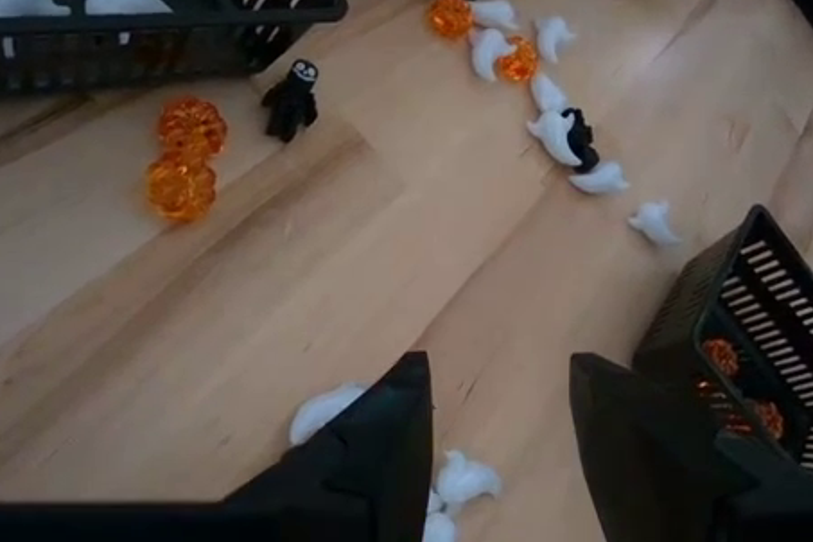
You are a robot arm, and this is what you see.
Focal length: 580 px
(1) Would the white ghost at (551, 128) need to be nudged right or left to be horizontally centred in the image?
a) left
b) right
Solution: a
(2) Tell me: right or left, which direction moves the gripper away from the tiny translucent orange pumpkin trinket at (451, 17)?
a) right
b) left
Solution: a
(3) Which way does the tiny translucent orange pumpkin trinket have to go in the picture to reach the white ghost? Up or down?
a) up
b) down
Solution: b
